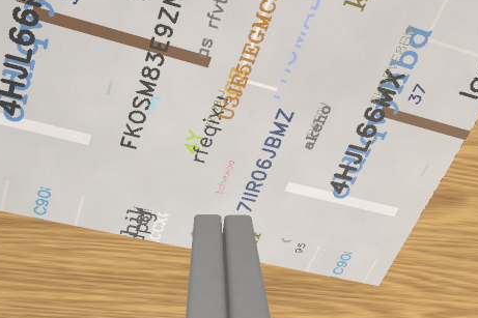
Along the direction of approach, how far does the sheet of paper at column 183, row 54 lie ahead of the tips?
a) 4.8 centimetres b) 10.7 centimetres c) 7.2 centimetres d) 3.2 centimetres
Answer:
b
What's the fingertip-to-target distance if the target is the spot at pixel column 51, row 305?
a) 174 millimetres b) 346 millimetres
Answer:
a
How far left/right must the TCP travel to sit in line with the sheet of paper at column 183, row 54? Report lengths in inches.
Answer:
left 0.4 inches
